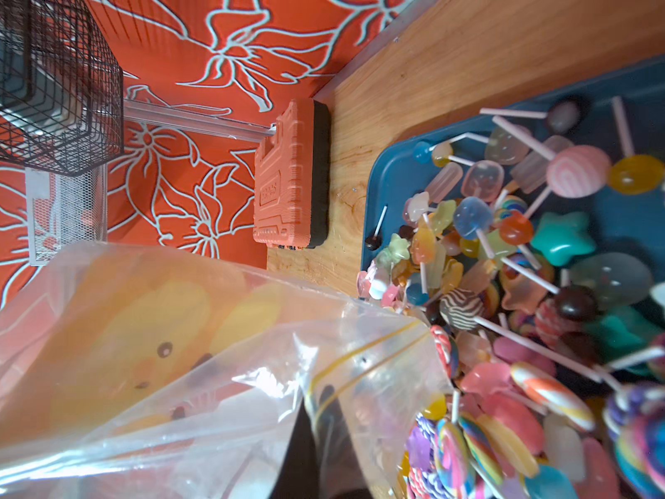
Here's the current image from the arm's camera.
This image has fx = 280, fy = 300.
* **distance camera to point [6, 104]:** 16.9 cm.
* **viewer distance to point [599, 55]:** 13.3 cm.
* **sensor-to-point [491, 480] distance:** 11.7 cm.
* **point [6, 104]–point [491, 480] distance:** 33.1 cm.
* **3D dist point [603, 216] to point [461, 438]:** 11.2 cm.
